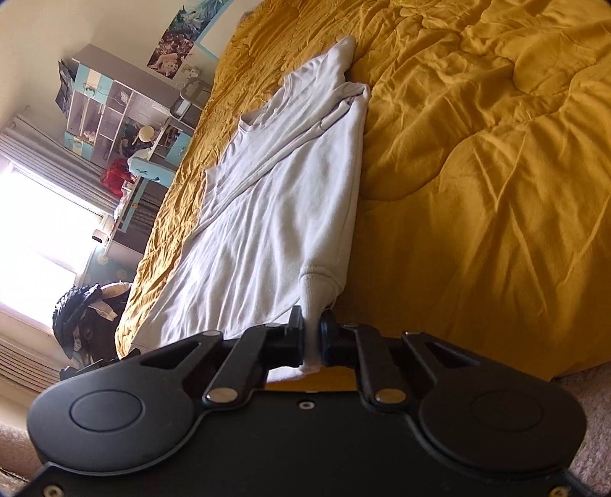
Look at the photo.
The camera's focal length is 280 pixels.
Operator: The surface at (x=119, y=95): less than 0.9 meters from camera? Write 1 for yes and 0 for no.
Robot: 0
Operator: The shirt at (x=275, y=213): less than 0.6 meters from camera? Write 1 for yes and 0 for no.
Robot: 1
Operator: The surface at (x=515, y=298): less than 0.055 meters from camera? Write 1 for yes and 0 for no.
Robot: 0
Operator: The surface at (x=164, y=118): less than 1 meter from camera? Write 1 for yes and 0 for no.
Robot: 0
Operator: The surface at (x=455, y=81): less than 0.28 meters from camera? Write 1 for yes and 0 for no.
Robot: 1
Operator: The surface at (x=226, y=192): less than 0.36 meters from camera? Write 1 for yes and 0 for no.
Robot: 0
